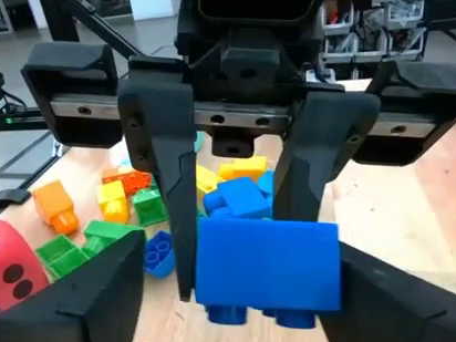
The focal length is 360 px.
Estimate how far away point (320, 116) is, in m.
0.145
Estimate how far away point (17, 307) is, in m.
0.062
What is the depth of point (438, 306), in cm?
6.1
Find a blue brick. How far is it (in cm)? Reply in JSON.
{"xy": [267, 260], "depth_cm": 8.4}
